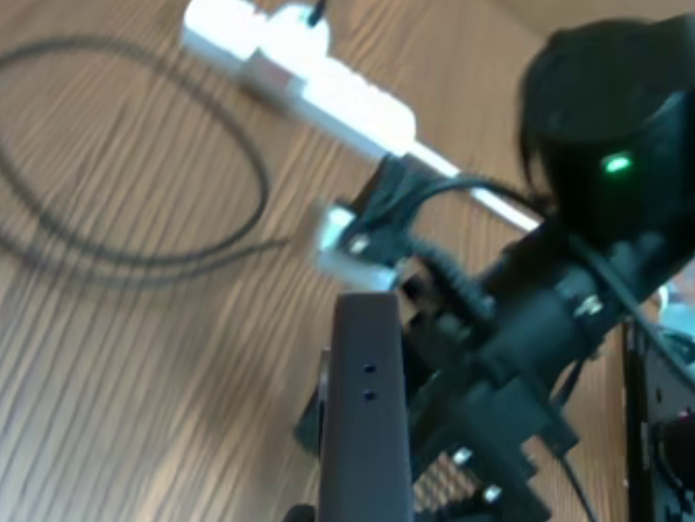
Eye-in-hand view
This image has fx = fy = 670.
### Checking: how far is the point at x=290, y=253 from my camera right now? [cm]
48cm.

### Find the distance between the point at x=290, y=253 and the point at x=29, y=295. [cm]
17cm.

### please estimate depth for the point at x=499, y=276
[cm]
29cm.

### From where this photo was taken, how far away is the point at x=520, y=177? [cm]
70cm.

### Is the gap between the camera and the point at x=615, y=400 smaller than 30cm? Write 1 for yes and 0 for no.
0

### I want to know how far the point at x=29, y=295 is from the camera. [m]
0.37m.

